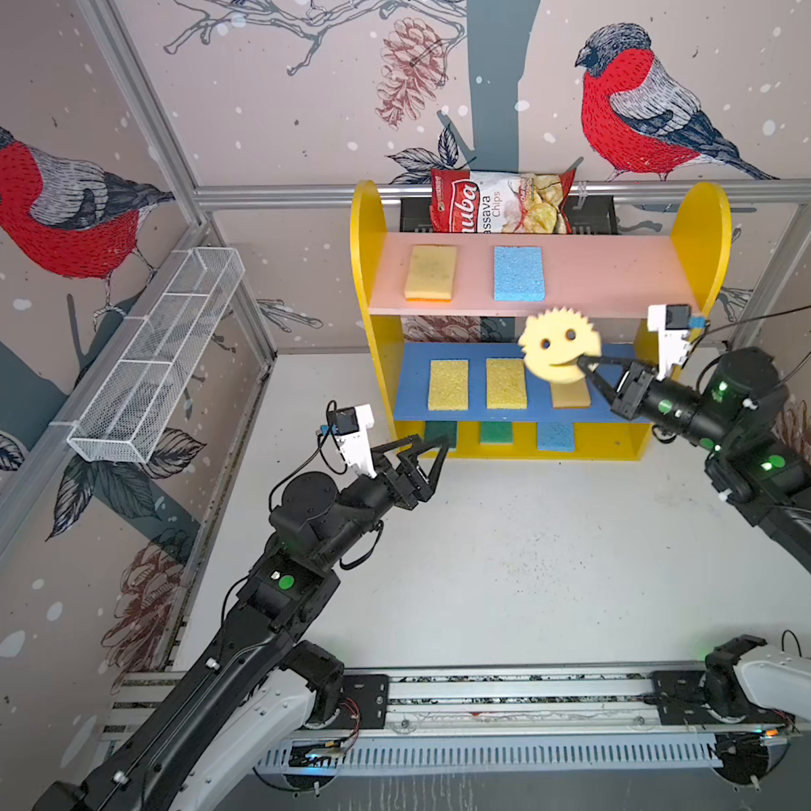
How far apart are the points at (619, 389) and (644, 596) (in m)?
0.45
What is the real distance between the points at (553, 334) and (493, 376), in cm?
32.9
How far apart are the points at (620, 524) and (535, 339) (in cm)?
47.7
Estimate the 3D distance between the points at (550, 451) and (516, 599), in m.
0.30
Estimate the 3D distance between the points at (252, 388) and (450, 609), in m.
0.74
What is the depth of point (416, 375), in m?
0.99
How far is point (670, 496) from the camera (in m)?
0.98
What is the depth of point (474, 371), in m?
0.99
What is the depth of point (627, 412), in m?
0.58
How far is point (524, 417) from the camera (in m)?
0.92
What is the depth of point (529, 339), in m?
0.65
